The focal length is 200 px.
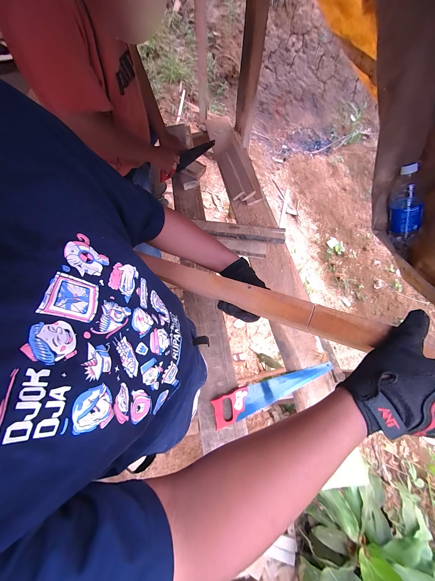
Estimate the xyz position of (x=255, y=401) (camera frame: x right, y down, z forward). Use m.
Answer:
(0.132, 0.385, 0.697)

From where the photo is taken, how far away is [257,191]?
1017 millimetres

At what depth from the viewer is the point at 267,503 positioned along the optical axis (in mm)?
194

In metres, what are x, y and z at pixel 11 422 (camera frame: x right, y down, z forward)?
(-0.148, 0.095, 0.144)

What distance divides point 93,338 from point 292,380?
0.708 m

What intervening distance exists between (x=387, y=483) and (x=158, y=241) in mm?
2418

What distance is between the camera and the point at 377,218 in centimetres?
56.6

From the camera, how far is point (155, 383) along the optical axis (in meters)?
0.307

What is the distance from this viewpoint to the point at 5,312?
15.3cm

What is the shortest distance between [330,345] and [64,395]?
2.804 ft

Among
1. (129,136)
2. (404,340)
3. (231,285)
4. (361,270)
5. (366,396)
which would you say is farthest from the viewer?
(361,270)

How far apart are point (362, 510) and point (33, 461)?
1.312 metres

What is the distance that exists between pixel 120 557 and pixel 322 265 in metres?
2.486

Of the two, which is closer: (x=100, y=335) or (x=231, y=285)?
(x=100, y=335)

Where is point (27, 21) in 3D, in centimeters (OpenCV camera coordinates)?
(-45.6, -64.5, 48.2)

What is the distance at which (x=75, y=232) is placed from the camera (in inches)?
8.62

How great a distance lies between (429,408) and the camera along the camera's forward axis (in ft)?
0.710

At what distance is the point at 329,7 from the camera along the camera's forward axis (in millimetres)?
871

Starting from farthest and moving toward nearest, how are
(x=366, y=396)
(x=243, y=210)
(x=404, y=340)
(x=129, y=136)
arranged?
(x=243, y=210) → (x=129, y=136) → (x=404, y=340) → (x=366, y=396)

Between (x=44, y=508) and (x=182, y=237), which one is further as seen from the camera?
(x=182, y=237)

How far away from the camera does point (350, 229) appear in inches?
88.75

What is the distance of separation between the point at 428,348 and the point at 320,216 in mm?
2482

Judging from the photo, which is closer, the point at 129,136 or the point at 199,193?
the point at 129,136
